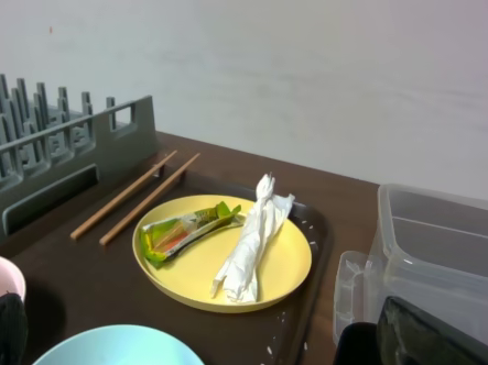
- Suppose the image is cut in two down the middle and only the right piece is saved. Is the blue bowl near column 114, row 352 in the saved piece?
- no
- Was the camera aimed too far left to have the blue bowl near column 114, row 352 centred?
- no
